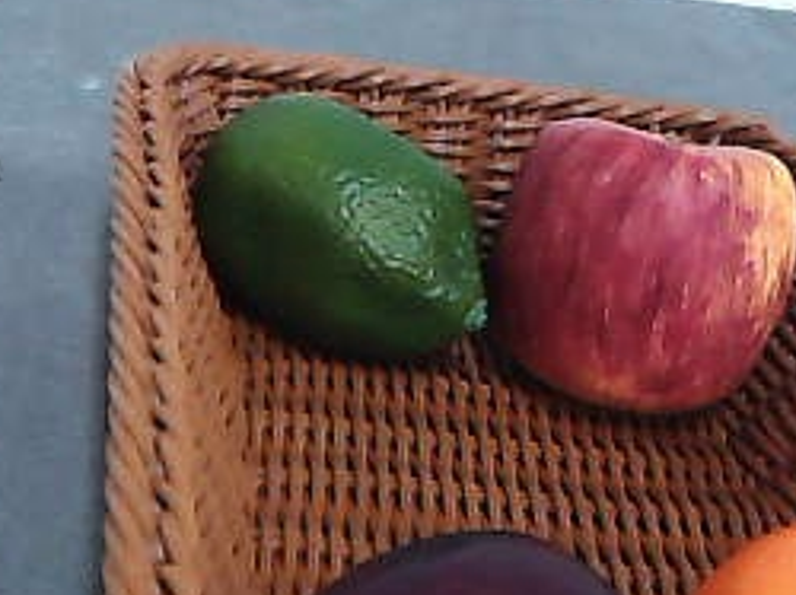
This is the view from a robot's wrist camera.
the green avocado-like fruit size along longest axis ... 3.2 in
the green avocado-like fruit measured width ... 2.3 in
